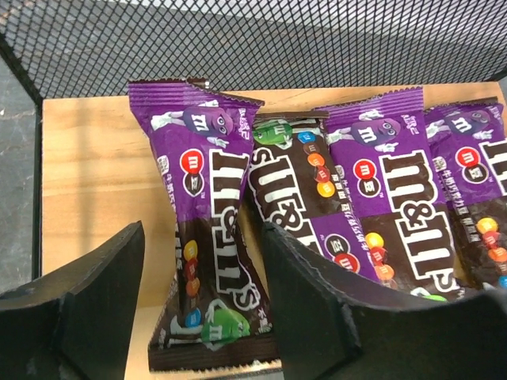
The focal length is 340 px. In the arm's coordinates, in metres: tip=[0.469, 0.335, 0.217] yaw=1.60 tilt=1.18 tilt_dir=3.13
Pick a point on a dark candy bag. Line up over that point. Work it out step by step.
Dark candy bag: pixel (299, 198)
Spot straight below the gripper: (202, 229)
Gap right in the image ≈ 0.048 m
Gap up in the image ≈ 0.017 m
Image right, in the arm's axes = (cos(yaw), sin(yaw)) = (cos(1.60), sin(1.60)) = (-0.029, 1.000)
Image up, in the arm's axes = (-sin(yaw), cos(yaw)) = (-1.000, -0.029)
Move = gap right × image right + gap up × image up = 0.048 × (-0.029, 1.000) + 0.017 × (-1.000, -0.029) = (-0.018, 0.048) m
Target = tip + move = (0.469, 0.335) + (-0.018, 0.048) = (0.451, 0.383) m
Distance to move = √((-0.018)² + 0.048²) = 0.051 m
Lined up already (within 0.02 m)? 0.051 ≥ 0.02, so no
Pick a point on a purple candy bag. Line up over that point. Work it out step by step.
Purple candy bag: pixel (376, 138)
Spot straight below the gripper: (202, 229)
Gap right in the image ≈ 0.096 m
Gap up in the image ≈ 0.053 m
Image right, in the arm's axes = (cos(yaw), sin(yaw)) = (cos(1.60), sin(1.60)) = (-0.029, 1.000)
Image up, in the arm's axes = (-sin(yaw), cos(yaw)) = (-1.000, -0.029)
Move = gap right × image right + gap up × image up = 0.096 × (-0.029, 1.000) + 0.053 × (-1.000, -0.029) = (-0.056, 0.094) m
Target = tip + move = (0.469, 0.335) + (-0.056, 0.094) = (0.413, 0.429) m
Distance to move = √((-0.056)² + 0.094²) = 0.109 m
Lined up already (within 0.02 m)? 0.109 ≥ 0.02, so no
